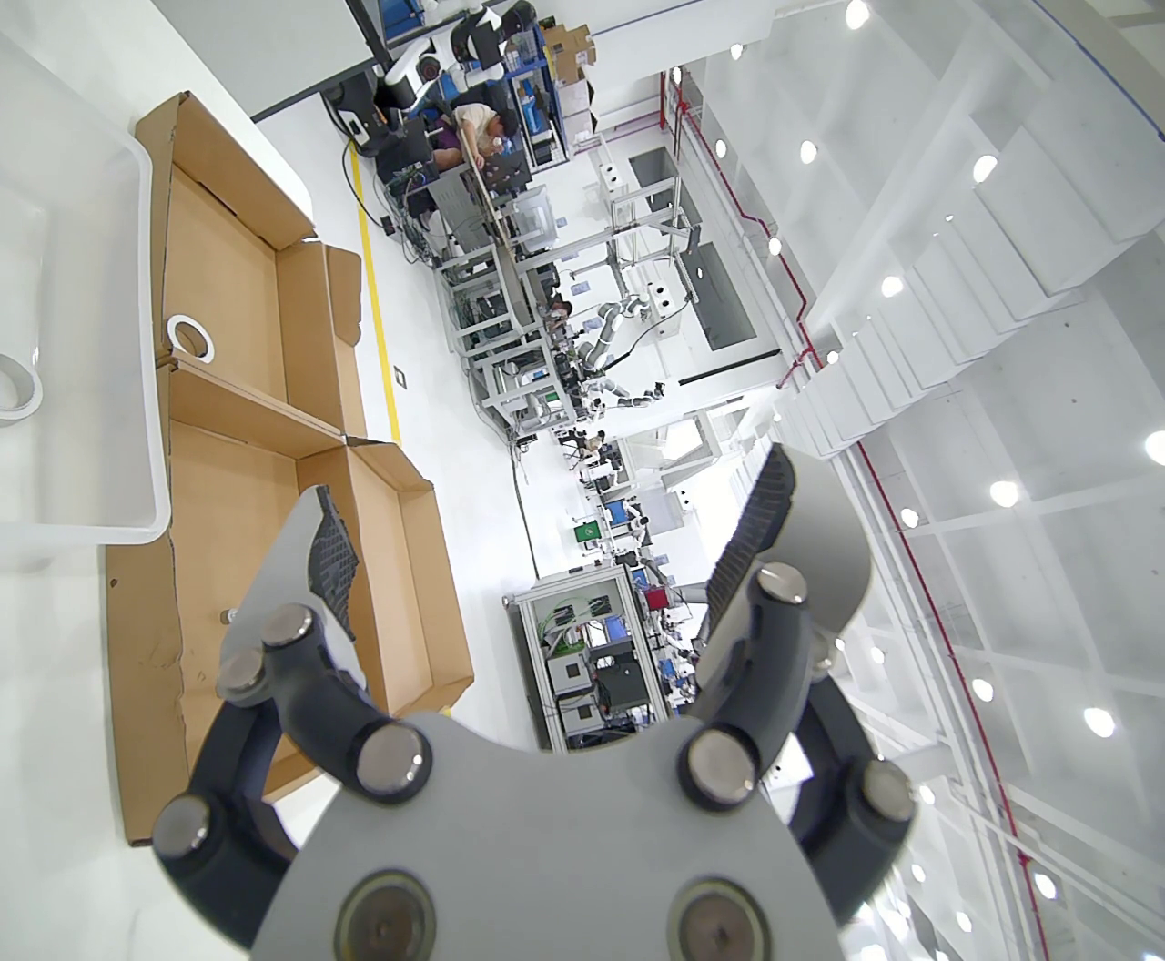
In the real world, how wide is the box at pixel (568, 48) in m? No need to be exact. Just the number. 0.4
